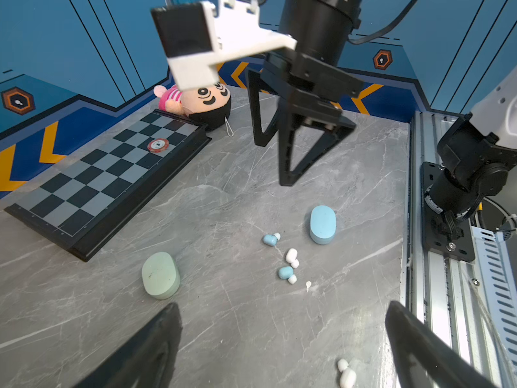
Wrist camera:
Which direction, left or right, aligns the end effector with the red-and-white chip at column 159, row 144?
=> left
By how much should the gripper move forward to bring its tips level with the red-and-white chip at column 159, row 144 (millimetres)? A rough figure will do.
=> 374
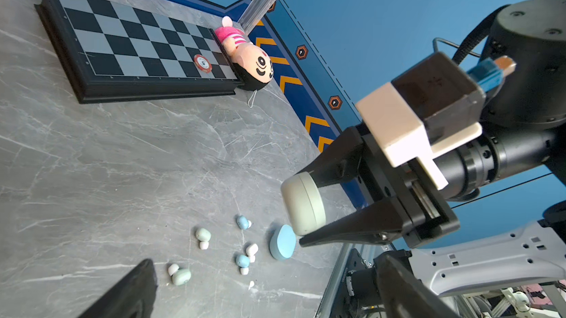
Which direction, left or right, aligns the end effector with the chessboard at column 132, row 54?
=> left
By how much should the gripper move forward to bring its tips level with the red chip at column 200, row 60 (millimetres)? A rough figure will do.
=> 417
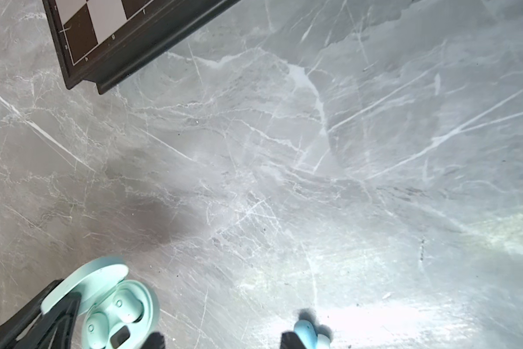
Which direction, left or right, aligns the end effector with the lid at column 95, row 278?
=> left
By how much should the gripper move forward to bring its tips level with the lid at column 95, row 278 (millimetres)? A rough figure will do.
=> 82
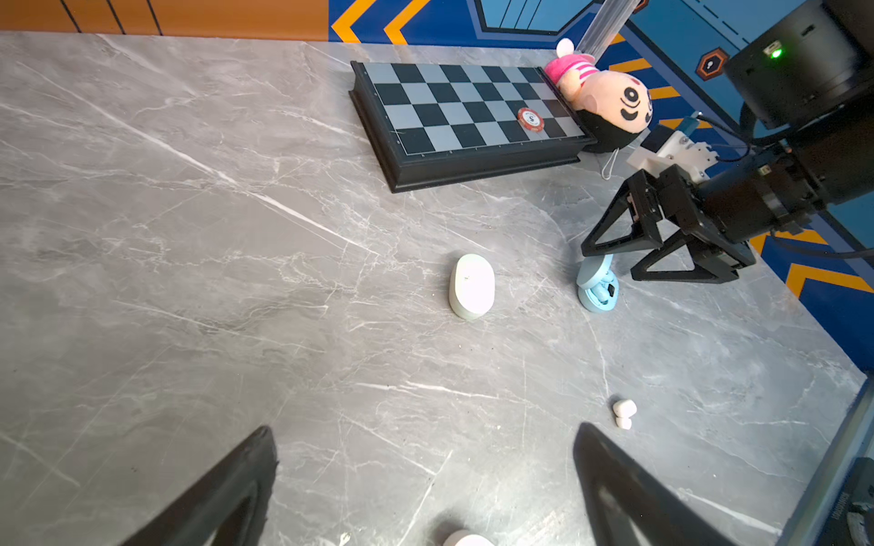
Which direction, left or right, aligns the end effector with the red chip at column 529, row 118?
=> right
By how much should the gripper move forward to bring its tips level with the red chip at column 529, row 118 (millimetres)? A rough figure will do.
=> 390
